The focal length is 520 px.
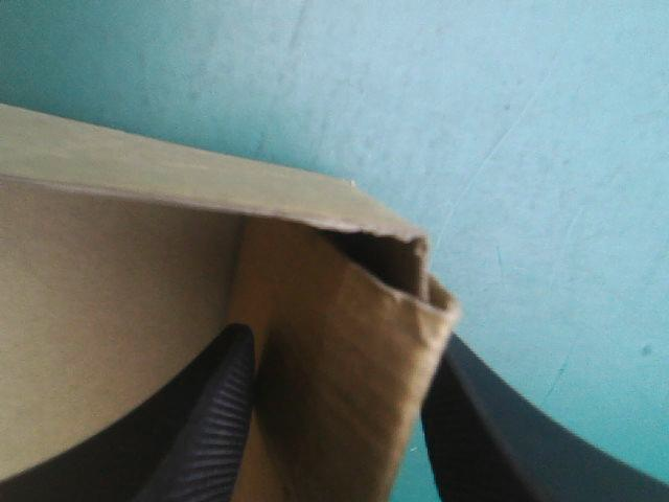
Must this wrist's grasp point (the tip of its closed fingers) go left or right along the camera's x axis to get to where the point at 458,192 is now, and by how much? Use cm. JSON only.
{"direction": "right", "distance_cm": 4.5}

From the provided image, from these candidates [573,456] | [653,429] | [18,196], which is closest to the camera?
[573,456]

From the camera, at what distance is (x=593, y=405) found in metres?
0.215

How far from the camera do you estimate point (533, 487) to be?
0.205 feet

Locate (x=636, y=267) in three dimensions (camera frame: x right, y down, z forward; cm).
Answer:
(11.9, 1.6, 20.5)

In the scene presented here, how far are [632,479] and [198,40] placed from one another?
15.8 cm

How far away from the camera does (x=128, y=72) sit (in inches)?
6.52

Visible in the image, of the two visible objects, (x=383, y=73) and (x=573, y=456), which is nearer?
(x=573, y=456)

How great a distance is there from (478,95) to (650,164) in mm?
74

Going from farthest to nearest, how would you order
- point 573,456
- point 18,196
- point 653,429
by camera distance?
point 653,429 → point 18,196 → point 573,456

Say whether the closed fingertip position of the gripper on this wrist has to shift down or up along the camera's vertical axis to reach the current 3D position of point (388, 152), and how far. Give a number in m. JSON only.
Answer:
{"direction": "up", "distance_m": 0.059}

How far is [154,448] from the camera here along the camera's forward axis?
70 mm

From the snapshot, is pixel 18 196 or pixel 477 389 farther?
pixel 18 196

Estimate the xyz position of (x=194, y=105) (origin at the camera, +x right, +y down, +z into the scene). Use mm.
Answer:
(-46, -40, 171)

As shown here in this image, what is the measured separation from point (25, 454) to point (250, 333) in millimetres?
125

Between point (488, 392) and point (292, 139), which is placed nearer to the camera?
point (488, 392)

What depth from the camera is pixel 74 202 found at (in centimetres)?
16.3

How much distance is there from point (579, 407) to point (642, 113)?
0.390 ft

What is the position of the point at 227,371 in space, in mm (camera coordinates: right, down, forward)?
(-19, 26, 95)

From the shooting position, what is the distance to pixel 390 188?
18.6cm

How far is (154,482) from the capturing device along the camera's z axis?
0.061 m

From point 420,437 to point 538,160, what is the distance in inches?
4.57

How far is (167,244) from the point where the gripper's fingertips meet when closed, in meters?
0.079

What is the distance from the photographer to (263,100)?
173 mm

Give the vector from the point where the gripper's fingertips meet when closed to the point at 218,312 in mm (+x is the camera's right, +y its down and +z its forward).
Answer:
(-41, -3, 57)

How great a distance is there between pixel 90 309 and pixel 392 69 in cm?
12.9

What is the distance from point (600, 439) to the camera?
21.8 cm
